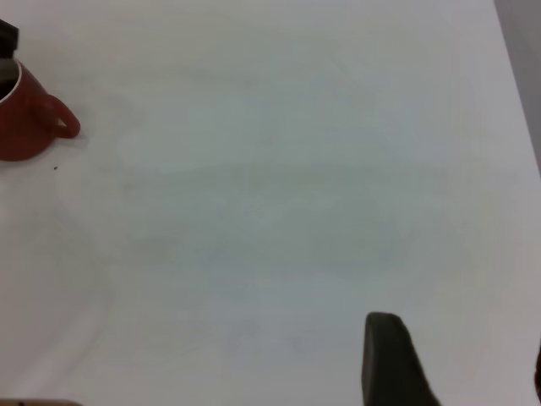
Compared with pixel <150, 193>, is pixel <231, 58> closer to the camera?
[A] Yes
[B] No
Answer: [B]
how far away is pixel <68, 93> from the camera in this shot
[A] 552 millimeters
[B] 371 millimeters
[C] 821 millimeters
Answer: [A]
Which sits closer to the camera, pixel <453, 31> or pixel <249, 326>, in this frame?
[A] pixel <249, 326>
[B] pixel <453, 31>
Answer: [A]
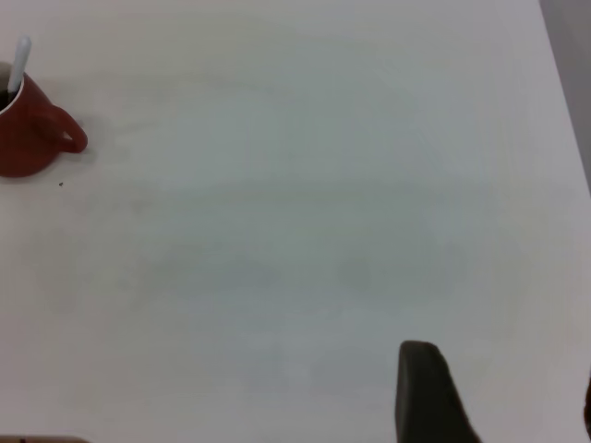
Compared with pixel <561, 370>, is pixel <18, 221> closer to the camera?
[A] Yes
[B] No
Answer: [B]
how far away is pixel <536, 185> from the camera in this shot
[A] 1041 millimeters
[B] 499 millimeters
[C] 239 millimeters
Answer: [B]
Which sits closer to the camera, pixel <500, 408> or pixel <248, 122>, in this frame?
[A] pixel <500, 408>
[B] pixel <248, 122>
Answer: [A]
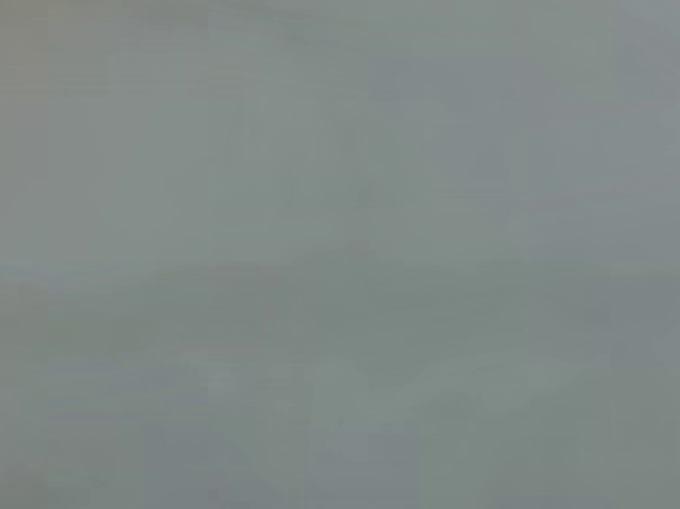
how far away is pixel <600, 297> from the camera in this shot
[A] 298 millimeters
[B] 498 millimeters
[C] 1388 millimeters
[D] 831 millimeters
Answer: [B]
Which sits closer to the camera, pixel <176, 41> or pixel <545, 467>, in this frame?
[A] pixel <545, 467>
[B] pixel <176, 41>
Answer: [A]
